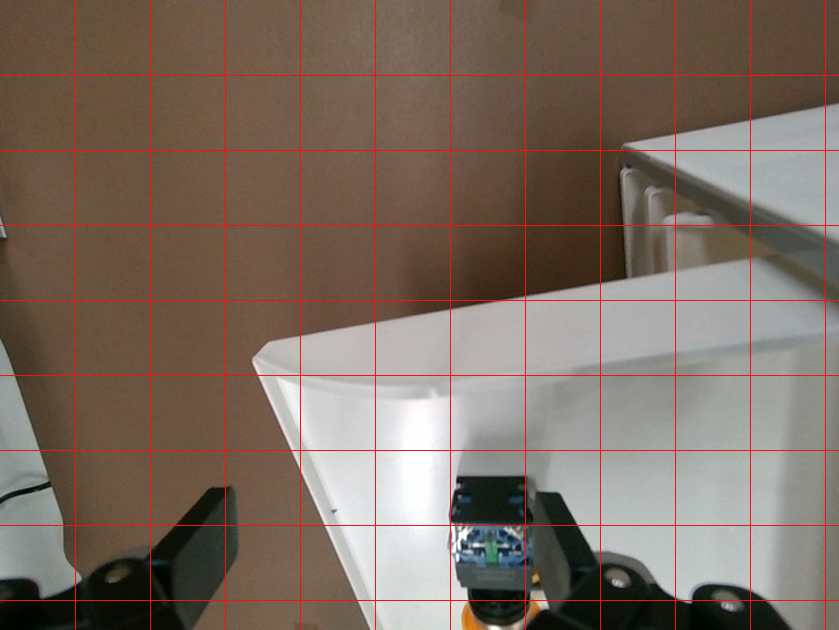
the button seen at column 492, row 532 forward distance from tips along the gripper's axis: 0.045 m.
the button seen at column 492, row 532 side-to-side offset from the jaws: Right: 0.040 m.
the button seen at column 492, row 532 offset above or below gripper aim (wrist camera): Down: 0.036 m.
